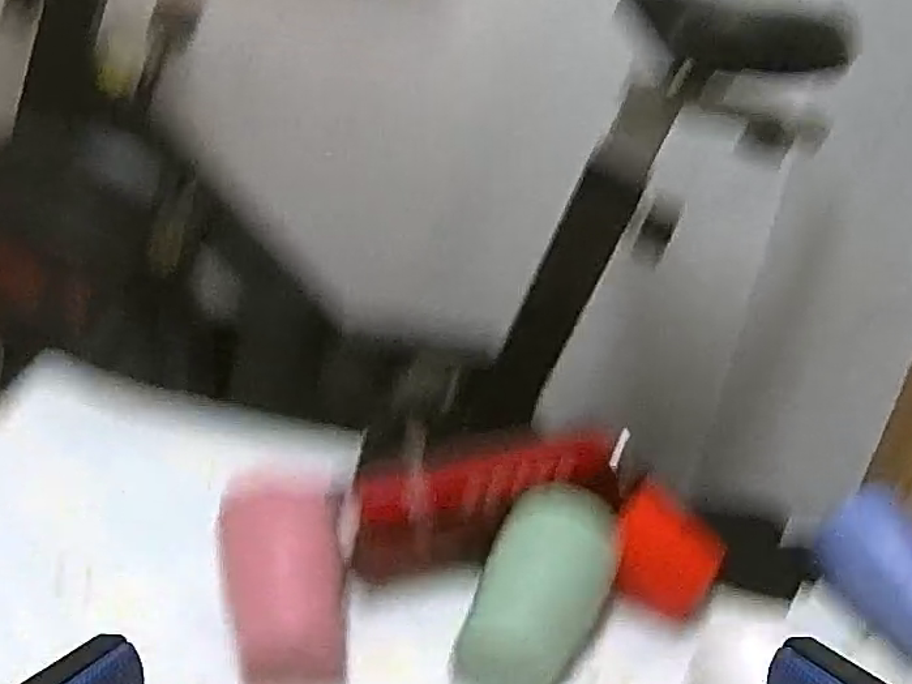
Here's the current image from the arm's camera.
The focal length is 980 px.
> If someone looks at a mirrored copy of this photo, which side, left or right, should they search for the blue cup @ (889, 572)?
Left
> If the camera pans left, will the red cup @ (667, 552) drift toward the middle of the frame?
No
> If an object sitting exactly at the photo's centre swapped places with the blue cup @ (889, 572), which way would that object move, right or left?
Right
